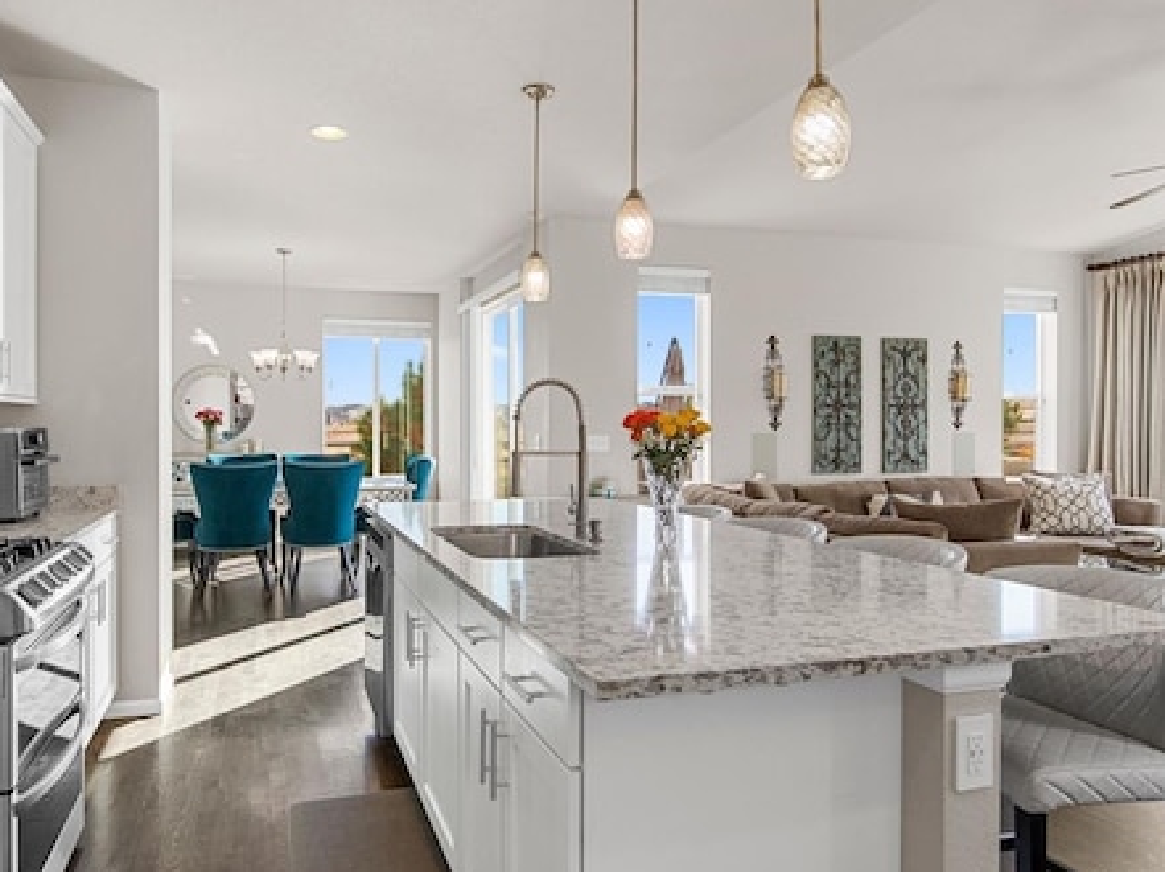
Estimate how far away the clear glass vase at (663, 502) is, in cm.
249.6
